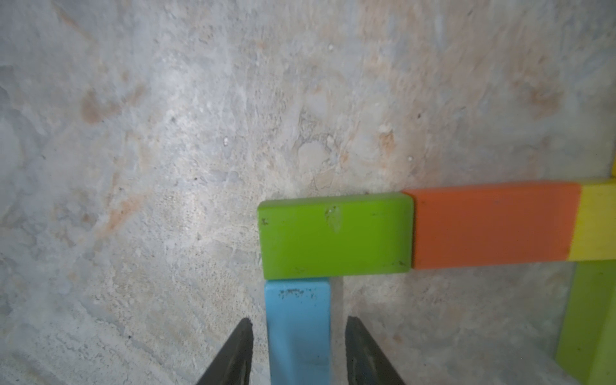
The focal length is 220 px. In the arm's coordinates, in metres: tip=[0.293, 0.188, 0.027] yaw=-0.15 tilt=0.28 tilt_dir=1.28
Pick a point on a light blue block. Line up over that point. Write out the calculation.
Light blue block: pixel (298, 299)
Going straight down, the gripper lands at: (300, 327)
Error right in the image ≈ 0.000 m
Error up in the image ≈ 0.013 m
Image right, in the arm's axes = (cos(yaw), sin(yaw)) = (cos(-0.15), sin(-0.15)) = (0.989, -0.149)
Image up, in the arm's axes = (-sin(yaw), cos(yaw)) = (0.149, 0.989)
Move = error right · image right + error up · image up = 0.000 · (0.989, -0.149) + 0.013 · (0.149, 0.989) = (0.002, 0.013) m
Goal = tip + move = (0.293, 0.188) + (0.002, 0.013) = (0.295, 0.201) m
Length of the move = √(0.002² + 0.013²) = 0.013 m
Lined up before the move (within 0.02 m)? 0.013 < 0.02, so yes
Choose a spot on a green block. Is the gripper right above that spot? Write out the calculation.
Green block: pixel (334, 236)
Going straight down, the gripper lands at: (300, 327)
Error right in the image ≈ 0.013 m
Error up in the image ≈ 0.039 m
Image right, in the arm's axes = (cos(yaw), sin(yaw)) = (cos(-0.15), sin(-0.15)) = (0.989, -0.149)
Image up, in the arm's axes = (-sin(yaw), cos(yaw)) = (0.149, 0.989)
Move = error right · image right + error up · image up = 0.013 · (0.989, -0.149) + 0.039 · (0.149, 0.989) = (0.019, 0.037) m
Goal = tip + move = (0.293, 0.188) + (0.019, 0.037) = (0.312, 0.225) m
Length of the move = √(0.019² + 0.037²) = 0.042 m
Lined up (within 0.02 m)? 0.042 ≥ 0.02, so no
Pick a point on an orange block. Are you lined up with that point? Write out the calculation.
Orange block: pixel (493, 226)
Going straight down, the gripper lands at: (300, 327)
Error right in the image ≈ 0.075 m
Error up in the image ≈ 0.045 m
Image right, in the arm's axes = (cos(yaw), sin(yaw)) = (cos(-0.15), sin(-0.15)) = (0.989, -0.149)
Image up, in the arm's axes = (-sin(yaw), cos(yaw)) = (0.149, 0.989)
Move = error right · image right + error up · image up = 0.075 · (0.989, -0.149) + 0.045 · (0.149, 0.989) = (0.081, 0.033) m
Goal = tip + move = (0.293, 0.188) + (0.081, 0.033) = (0.374, 0.221) m
Length of the move = √(0.081² + 0.033²) = 0.087 m
Lined up (within 0.02 m)? 0.087 ≥ 0.02, so no
